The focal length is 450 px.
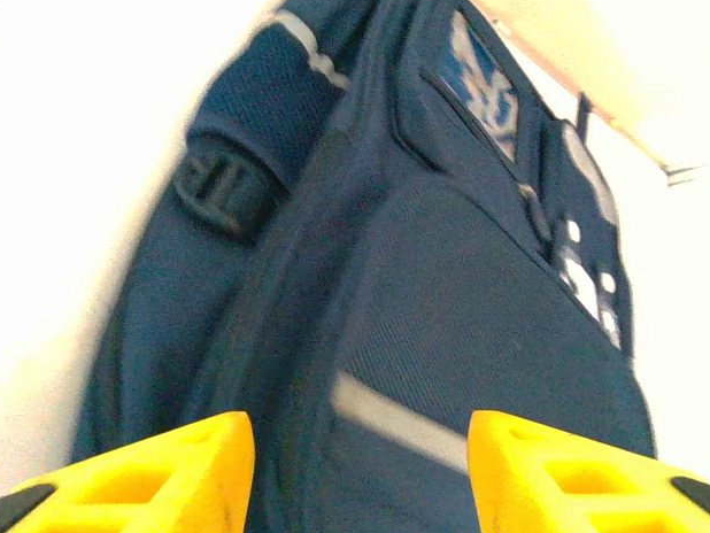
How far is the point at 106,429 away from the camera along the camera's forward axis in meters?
0.173

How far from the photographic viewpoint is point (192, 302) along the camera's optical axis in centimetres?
19.8

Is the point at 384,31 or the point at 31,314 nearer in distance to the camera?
the point at 31,314

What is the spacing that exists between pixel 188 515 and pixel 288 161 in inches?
7.15

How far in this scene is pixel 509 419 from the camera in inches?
3.36

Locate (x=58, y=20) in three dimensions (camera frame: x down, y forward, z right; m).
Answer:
(-0.109, 0.198, -0.132)

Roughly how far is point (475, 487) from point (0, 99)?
22.2 cm

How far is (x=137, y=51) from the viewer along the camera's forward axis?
0.714ft

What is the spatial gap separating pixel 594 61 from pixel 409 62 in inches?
16.56

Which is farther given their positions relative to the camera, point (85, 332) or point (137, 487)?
point (85, 332)

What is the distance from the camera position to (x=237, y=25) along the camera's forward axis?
0.839 feet

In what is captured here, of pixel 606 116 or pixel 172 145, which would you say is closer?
pixel 172 145

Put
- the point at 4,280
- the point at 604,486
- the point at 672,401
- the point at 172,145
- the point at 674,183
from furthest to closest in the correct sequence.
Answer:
the point at 674,183 → the point at 672,401 → the point at 172,145 → the point at 4,280 → the point at 604,486

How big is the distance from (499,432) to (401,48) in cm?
22.0

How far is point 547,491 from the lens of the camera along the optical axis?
61mm

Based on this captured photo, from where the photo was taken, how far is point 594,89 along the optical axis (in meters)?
0.586

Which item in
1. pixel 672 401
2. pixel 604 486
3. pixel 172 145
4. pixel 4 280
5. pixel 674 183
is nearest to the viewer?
pixel 604 486

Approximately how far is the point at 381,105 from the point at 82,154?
5.48 inches

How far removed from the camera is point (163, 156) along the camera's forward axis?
0.719ft

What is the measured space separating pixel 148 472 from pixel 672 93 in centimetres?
72.4

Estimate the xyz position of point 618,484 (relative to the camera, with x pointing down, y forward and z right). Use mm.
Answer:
(32, 66, 39)

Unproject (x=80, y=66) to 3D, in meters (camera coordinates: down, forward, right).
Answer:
(-0.090, 0.201, -0.124)

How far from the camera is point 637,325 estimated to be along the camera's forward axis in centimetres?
55.6
